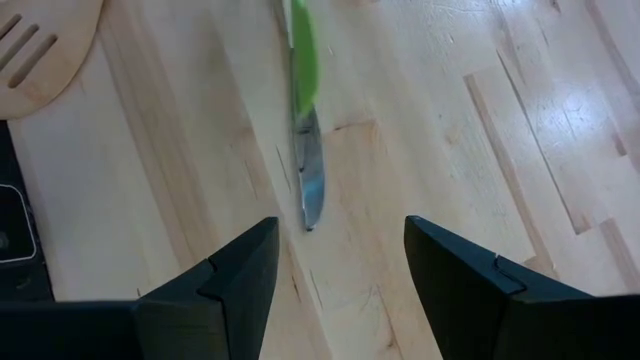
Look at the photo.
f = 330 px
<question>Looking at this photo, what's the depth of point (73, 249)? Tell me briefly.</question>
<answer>Roughly 7.6 inches from the viewpoint.</answer>
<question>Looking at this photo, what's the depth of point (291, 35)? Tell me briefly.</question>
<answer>Roughly 9.5 inches from the viewpoint.</answer>
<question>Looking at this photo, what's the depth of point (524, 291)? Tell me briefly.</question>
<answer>Roughly 2.4 inches from the viewpoint.</answer>
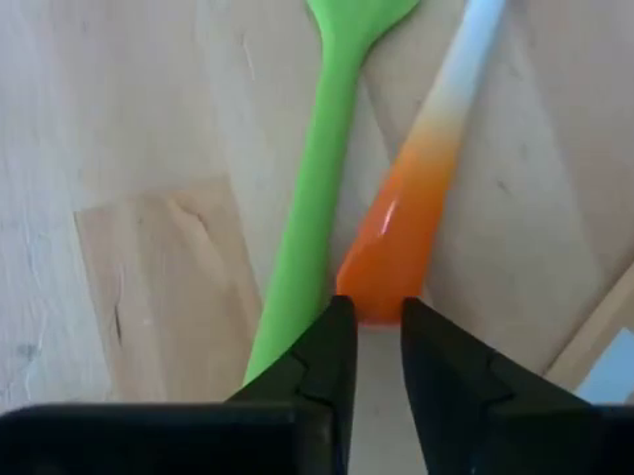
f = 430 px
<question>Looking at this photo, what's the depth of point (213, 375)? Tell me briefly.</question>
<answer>Roughly 4.1 inches from the viewpoint.</answer>
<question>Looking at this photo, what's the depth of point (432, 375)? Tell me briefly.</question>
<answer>Roughly 3.0 inches from the viewpoint.</answer>
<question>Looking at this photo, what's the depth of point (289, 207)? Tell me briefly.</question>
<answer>Roughly 4.0 inches from the viewpoint.</answer>
